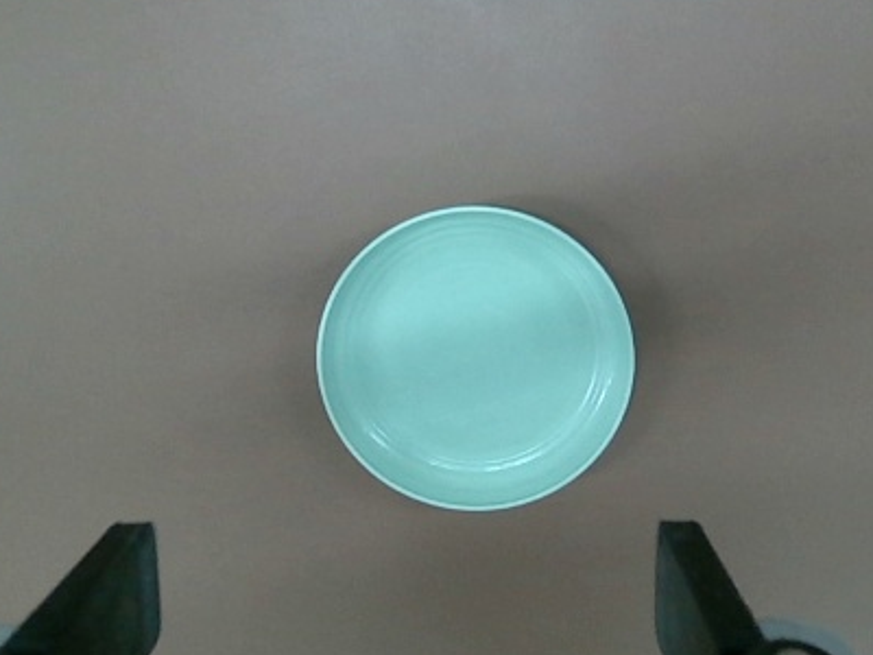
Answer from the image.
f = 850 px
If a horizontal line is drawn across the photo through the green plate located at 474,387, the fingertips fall below it.
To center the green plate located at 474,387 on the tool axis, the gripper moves 0.7 in to the right and 3.1 in down.
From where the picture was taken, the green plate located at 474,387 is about 21.7 in away.
